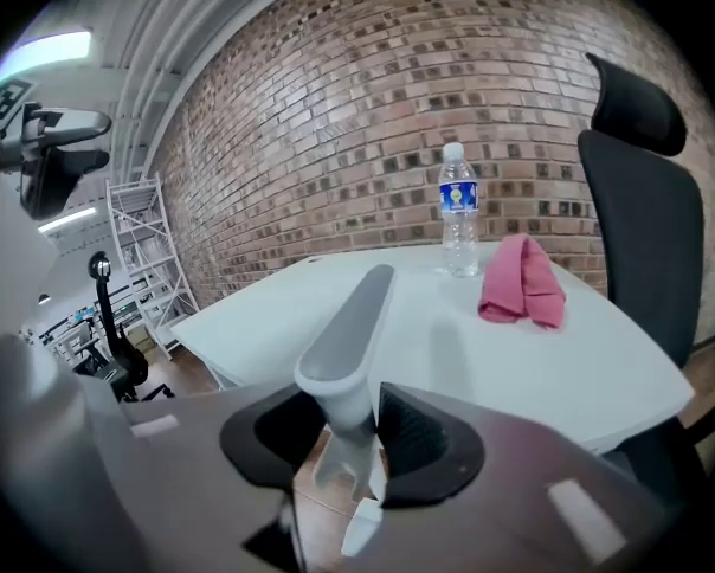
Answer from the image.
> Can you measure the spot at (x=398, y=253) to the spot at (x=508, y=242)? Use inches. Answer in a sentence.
Measured point to point, the spot at (x=398, y=253) and the spot at (x=508, y=242) are 14.3 inches apart.
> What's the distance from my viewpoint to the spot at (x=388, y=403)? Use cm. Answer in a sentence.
The spot at (x=388, y=403) is at a depth of 8.2 centimetres.
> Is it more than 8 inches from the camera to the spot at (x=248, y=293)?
Yes
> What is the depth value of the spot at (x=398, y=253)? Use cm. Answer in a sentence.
The range from the camera to the spot at (x=398, y=253) is 53.6 centimetres.
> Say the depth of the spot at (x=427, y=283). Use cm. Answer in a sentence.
From the viewpoint of this photo, the spot at (x=427, y=283) is 30.0 centimetres away.
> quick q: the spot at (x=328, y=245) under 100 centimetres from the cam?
Yes
